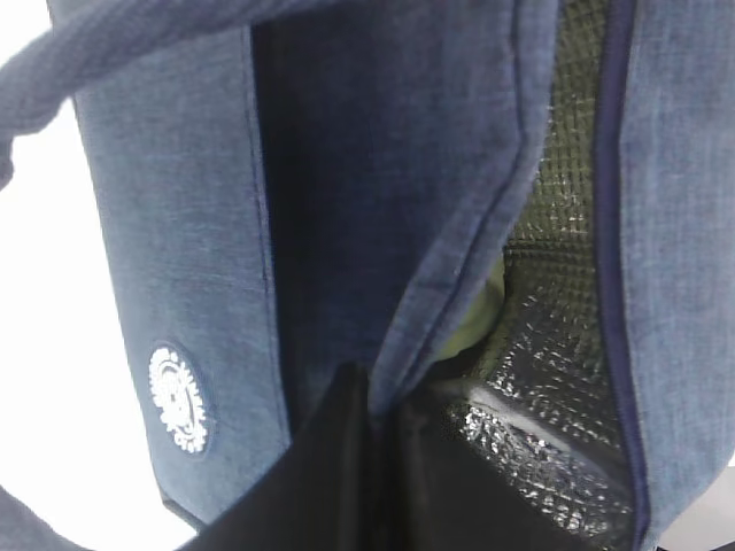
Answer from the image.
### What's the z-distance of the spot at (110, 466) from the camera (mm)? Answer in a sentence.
That's 245 millimeters.

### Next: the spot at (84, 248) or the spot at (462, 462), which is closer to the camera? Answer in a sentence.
The nearer one is the spot at (462, 462).

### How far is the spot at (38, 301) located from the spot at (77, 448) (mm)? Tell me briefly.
About 64 millimeters, straight-line.

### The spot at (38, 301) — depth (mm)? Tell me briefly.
Roughly 227 millimeters.

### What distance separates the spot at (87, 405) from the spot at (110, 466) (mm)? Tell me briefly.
Around 29 millimeters, point to point.

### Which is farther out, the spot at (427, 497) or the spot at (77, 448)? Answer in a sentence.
That would be the spot at (77, 448).

